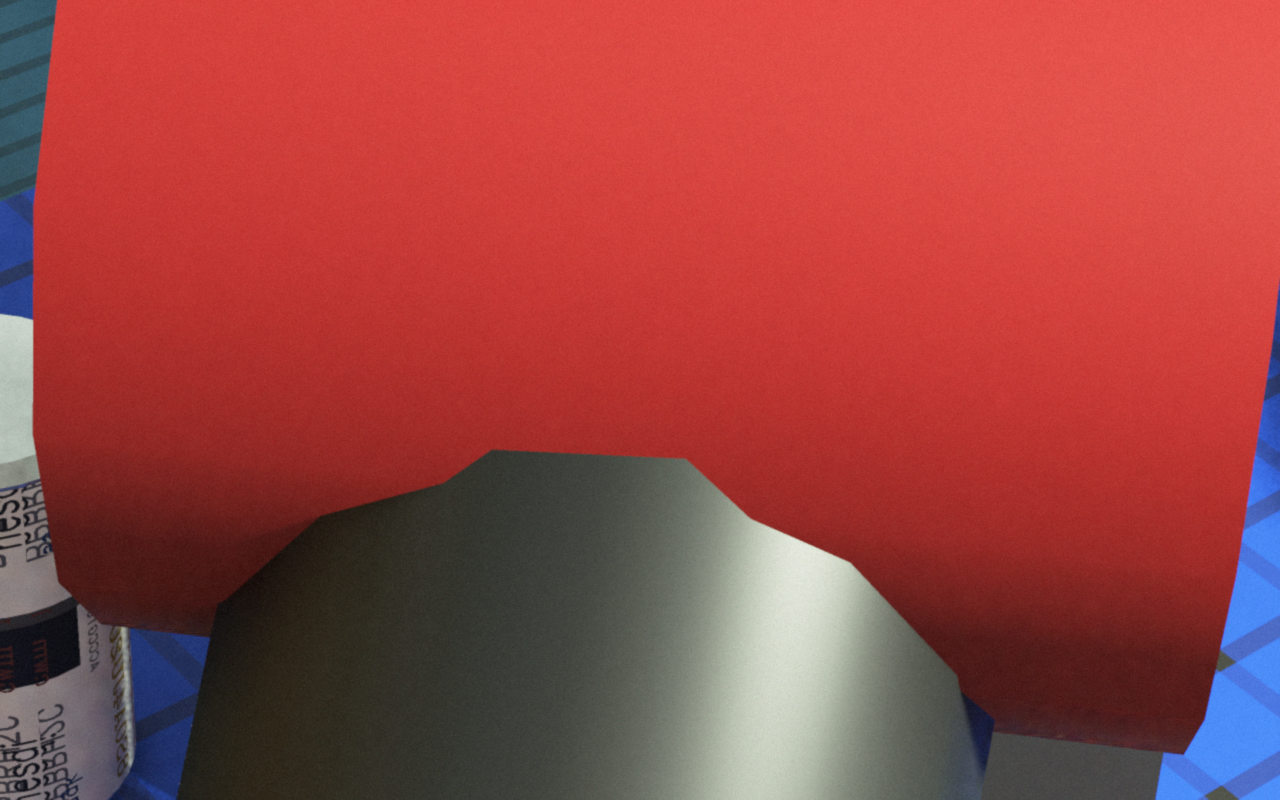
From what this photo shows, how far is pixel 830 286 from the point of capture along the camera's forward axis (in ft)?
1.120

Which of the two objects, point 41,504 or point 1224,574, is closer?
point 1224,574

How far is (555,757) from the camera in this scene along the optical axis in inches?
13.67

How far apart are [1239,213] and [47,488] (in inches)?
4.42

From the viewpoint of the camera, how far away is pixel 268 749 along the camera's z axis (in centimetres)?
35.8

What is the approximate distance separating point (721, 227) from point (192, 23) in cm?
5.0

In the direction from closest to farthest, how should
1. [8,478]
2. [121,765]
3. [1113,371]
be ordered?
[1113,371]
[8,478]
[121,765]

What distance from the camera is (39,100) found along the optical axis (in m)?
2.378

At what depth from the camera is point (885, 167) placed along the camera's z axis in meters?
0.341

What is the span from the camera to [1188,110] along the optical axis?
339 mm

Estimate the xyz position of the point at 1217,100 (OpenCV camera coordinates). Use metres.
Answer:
(0.050, -0.026, 0.339)

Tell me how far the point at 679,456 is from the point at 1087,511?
37mm

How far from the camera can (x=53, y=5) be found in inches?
96.83

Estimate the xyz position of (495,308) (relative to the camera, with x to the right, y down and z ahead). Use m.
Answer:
(-0.013, -0.008, 0.346)

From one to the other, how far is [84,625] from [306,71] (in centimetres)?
61.0

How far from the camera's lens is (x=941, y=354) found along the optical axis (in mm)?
343

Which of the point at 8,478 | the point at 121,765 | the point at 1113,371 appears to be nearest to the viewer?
the point at 1113,371

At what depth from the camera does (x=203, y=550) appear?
0.367 m

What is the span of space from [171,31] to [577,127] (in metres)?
0.037

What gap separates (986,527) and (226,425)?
0.069m

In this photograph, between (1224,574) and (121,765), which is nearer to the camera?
(1224,574)

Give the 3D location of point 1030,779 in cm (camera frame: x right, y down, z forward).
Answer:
(9.0, 8.8, 90.5)

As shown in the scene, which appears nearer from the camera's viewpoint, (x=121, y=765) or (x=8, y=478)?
(x=8, y=478)
